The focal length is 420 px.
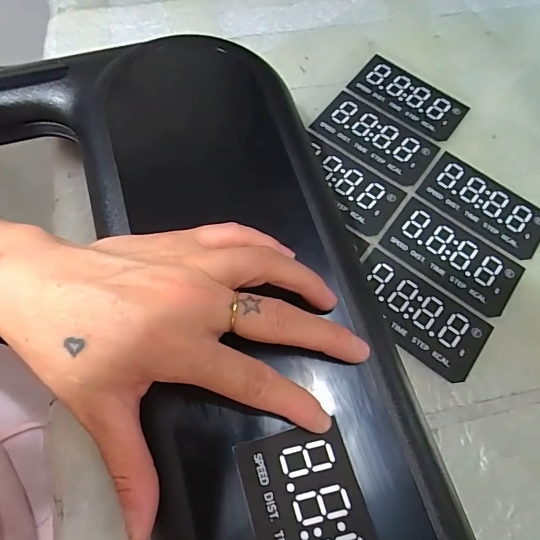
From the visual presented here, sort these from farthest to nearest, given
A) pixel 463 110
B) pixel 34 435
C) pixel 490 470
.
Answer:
1. pixel 463 110
2. pixel 34 435
3. pixel 490 470

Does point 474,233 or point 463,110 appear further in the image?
point 463,110

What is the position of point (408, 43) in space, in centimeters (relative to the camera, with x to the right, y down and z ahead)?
(12.3, -20.1, 36.9)

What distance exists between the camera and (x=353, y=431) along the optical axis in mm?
195

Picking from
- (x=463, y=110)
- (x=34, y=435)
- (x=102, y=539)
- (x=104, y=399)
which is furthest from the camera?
(x=463, y=110)

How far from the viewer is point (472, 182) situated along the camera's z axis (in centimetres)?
31.4

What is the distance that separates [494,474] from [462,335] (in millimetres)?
81

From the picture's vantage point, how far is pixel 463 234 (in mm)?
295

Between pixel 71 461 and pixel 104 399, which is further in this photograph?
pixel 71 461

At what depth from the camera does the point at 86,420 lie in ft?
0.582

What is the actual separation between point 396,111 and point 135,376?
11.33 inches

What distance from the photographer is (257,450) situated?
19.0 cm

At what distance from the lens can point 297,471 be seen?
0.614 ft

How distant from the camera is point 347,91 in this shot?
0.341m

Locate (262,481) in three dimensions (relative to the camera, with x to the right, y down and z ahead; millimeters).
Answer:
(-3, 95, 186)

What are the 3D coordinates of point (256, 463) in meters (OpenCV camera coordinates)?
(-0.006, 0.088, 0.188)

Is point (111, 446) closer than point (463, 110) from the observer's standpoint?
Yes

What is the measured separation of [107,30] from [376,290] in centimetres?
30.8

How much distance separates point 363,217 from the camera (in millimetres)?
297

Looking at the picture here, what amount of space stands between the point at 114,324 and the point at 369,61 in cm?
31.1

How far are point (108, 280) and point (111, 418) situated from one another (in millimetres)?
59

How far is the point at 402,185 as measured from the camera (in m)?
0.309

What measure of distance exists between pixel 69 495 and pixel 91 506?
0.014 metres
